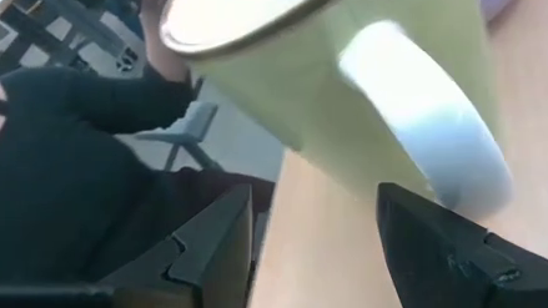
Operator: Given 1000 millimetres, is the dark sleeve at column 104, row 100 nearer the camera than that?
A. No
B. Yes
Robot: B. Yes
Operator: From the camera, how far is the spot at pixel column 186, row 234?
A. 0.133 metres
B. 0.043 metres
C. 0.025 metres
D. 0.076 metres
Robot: D. 0.076 metres
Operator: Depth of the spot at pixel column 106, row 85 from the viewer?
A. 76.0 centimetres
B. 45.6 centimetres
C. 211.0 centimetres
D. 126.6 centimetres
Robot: A. 76.0 centimetres
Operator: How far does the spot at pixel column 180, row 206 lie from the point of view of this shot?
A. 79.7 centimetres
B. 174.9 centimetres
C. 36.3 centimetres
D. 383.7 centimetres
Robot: A. 79.7 centimetres
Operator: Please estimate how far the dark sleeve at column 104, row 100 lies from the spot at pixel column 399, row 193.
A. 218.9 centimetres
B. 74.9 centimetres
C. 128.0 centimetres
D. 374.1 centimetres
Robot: B. 74.9 centimetres
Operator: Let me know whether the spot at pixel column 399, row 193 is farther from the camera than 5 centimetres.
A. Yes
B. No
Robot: A. Yes
